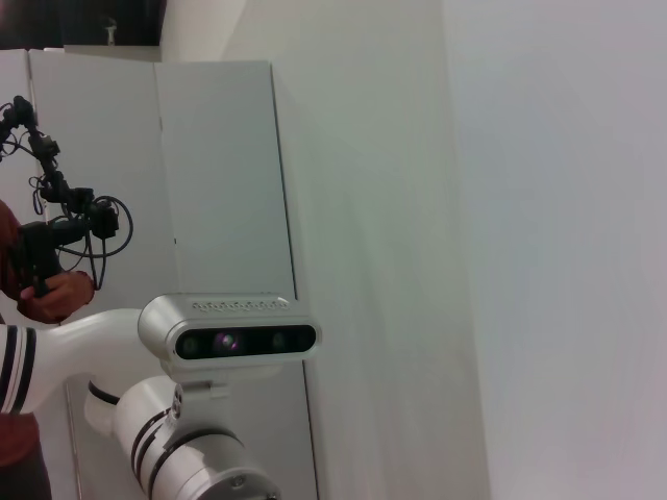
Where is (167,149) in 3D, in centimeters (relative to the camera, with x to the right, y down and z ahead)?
(-54.1, -32.2, 198.0)

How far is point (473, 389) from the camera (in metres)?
1.05

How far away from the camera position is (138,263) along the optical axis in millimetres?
1944

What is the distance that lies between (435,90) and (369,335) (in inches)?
23.86

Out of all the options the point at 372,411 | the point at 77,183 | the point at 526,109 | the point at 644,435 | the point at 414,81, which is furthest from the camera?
the point at 77,183

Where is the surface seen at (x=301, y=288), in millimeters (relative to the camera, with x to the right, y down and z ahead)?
(-119, 110, 1948)

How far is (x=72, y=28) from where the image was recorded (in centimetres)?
493.8

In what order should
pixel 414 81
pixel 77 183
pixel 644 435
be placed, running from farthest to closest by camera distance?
pixel 77 183, pixel 414 81, pixel 644 435

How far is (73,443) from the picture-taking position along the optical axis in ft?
6.17

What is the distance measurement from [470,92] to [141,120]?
1442 mm

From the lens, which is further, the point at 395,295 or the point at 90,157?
the point at 90,157

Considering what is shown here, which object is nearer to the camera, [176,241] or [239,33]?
[176,241]

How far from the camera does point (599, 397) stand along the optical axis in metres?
0.61

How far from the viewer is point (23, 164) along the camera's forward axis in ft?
5.99

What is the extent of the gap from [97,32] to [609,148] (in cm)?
514.7

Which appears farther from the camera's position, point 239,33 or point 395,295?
point 239,33

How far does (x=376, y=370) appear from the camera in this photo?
1451mm

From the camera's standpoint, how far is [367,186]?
1434mm

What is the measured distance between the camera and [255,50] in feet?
7.30

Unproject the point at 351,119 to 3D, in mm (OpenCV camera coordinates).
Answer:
(27, -315, 1492)

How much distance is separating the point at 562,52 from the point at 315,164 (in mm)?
1166

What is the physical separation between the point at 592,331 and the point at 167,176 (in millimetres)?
1604

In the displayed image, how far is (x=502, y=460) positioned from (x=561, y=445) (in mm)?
125
